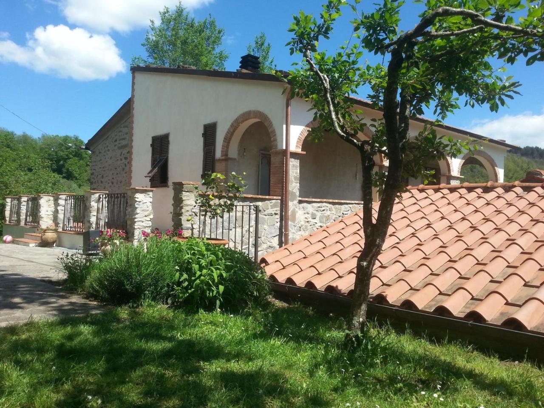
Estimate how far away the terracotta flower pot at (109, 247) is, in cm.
768.0
